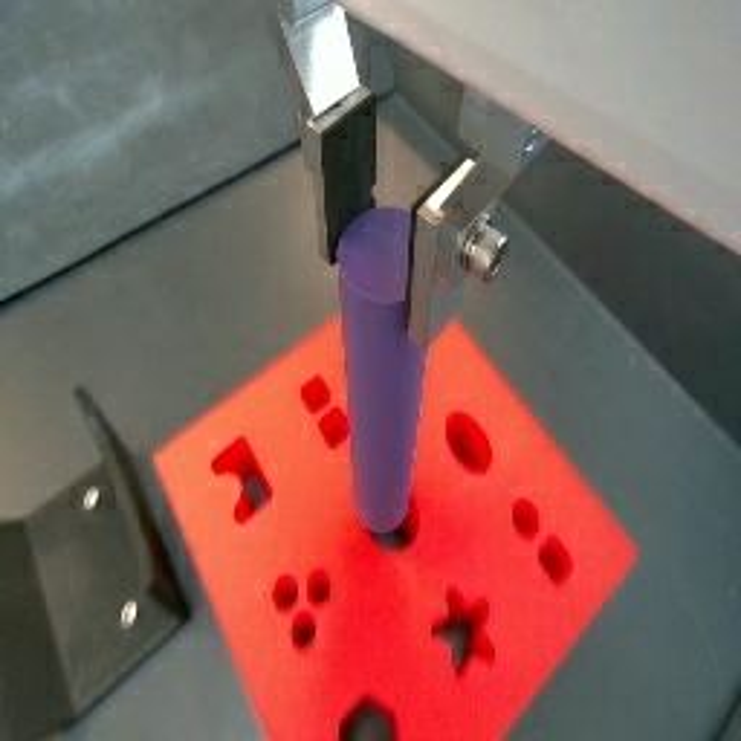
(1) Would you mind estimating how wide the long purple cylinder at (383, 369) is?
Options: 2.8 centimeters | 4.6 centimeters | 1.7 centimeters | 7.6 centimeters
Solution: 2.8 centimeters
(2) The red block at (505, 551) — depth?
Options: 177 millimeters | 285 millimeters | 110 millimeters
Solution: 285 millimeters
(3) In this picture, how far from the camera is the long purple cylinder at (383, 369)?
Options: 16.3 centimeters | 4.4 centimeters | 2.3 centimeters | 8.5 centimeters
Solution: 16.3 centimeters
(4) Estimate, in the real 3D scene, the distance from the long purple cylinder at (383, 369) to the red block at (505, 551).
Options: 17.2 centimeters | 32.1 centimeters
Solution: 17.2 centimeters
